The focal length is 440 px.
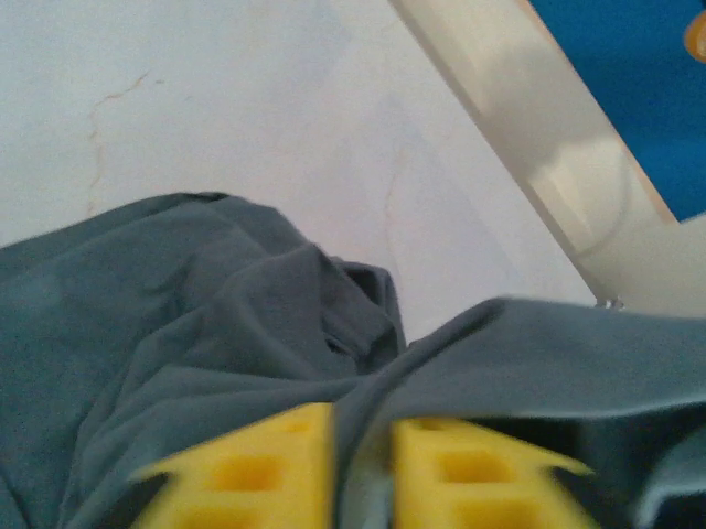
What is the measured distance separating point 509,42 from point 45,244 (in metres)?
0.61

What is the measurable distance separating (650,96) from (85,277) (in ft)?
2.10

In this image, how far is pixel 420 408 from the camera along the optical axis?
0.268ft

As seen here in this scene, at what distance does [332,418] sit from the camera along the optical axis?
0.292 feet

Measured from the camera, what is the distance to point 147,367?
0.780ft

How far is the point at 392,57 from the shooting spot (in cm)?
55.9

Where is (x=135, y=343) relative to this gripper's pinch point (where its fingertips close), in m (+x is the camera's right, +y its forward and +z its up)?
(-0.130, 0.161, -0.012)

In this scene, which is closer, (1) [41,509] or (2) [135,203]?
(1) [41,509]

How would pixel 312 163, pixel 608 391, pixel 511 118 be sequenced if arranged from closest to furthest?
pixel 608 391
pixel 312 163
pixel 511 118

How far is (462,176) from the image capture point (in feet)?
1.80

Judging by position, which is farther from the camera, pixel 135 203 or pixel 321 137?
pixel 321 137

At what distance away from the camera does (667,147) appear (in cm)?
55.2

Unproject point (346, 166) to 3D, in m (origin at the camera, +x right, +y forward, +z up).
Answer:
(-0.007, 0.432, 0.097)

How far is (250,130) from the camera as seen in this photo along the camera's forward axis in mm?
379

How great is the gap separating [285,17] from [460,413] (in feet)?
1.62

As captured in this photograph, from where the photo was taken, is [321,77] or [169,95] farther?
[321,77]

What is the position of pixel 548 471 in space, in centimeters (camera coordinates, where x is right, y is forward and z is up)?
(2.9, 6.3, -3.0)

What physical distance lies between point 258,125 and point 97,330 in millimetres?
222

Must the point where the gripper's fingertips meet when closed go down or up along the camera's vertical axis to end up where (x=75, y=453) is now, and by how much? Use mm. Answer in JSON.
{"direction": "down", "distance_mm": 61}

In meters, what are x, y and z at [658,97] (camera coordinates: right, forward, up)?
(0.379, 0.535, 0.208)

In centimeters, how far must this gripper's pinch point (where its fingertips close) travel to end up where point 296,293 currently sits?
16.9

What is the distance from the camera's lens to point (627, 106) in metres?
0.56

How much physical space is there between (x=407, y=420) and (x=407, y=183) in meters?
0.42

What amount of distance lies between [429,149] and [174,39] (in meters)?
0.30

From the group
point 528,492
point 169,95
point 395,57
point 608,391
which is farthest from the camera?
point 395,57

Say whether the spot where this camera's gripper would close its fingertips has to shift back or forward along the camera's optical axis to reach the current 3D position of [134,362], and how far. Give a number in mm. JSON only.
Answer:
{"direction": "forward", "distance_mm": 148}

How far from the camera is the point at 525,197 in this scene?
2.048ft
